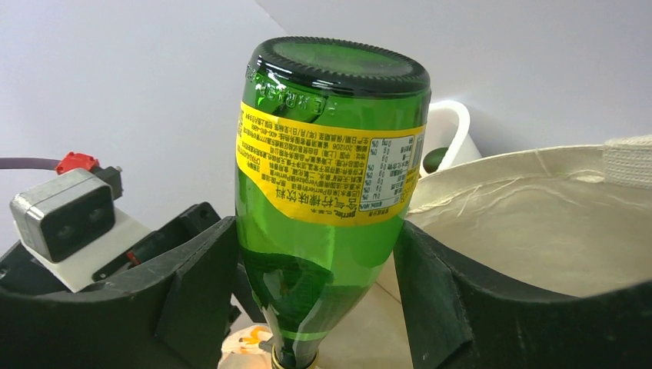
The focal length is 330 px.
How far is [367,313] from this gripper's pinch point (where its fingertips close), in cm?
15.1

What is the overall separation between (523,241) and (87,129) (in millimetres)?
654

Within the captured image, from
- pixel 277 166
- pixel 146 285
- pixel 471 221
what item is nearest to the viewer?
pixel 146 285

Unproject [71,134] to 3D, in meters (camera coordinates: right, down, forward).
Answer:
(-0.426, -0.083, 0.558)

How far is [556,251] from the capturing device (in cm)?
22.3

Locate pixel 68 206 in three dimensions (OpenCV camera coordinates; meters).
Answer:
(-0.142, 0.012, 0.183)

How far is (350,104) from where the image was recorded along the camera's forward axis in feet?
0.282

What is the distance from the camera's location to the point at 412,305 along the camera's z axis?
11.1cm

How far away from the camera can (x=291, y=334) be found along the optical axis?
0.433 feet

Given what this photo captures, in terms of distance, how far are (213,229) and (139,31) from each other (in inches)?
23.65

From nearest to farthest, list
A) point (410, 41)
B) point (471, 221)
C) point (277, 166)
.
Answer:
point (277, 166)
point (471, 221)
point (410, 41)

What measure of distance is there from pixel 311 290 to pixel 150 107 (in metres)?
0.604

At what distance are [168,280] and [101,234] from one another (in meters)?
0.172

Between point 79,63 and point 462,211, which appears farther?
point 79,63

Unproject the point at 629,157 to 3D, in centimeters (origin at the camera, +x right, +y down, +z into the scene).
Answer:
(14.9, -1.3, 16.0)

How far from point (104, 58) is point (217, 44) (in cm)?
19.4

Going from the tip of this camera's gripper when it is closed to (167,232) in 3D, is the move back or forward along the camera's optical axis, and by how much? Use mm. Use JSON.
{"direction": "forward", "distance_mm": 84}

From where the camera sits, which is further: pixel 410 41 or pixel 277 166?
pixel 410 41

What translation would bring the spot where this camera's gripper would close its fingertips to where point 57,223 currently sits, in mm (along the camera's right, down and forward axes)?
(-145, 4, 33)

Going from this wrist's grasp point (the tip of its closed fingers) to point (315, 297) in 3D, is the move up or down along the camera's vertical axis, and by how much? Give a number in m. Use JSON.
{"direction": "down", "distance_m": 0.023}

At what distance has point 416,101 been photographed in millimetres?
94

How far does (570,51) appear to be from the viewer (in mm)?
342

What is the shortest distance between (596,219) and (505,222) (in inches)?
2.03

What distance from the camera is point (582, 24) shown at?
311 millimetres

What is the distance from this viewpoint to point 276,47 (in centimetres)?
10.0

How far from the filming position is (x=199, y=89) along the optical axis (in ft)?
2.084

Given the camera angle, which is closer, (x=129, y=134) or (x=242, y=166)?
(x=242, y=166)
